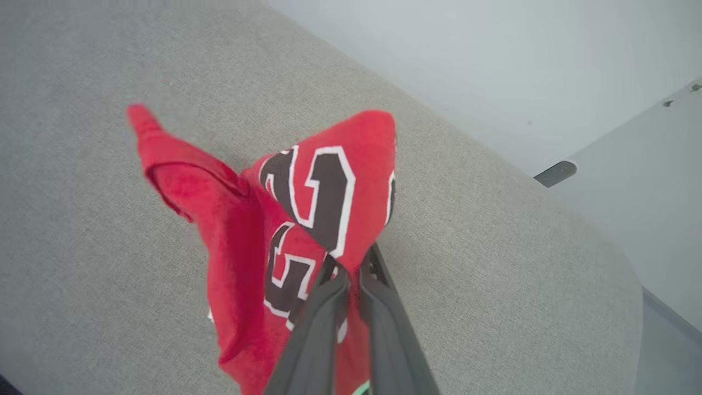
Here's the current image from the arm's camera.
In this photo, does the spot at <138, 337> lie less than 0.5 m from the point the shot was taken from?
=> Yes.
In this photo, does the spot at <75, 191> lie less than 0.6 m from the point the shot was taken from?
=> Yes.
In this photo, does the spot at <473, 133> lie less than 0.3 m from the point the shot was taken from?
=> No.
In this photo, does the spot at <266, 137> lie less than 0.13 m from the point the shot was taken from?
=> No.
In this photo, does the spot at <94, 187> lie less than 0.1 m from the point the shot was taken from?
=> No.
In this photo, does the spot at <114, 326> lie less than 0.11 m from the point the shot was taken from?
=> No.
